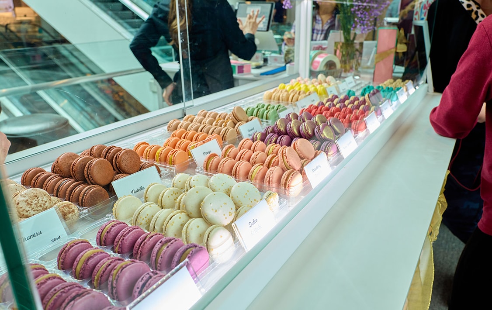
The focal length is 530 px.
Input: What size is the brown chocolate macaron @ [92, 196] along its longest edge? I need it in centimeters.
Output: 4.1
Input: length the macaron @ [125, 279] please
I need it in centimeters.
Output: 4.6
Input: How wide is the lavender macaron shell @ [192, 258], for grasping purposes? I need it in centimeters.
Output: 3.8
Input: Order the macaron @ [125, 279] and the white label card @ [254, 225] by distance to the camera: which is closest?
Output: macaron
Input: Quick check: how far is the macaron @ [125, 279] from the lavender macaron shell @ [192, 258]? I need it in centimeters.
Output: 7.7
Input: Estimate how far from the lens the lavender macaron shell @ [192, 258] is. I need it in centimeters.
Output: 57.1
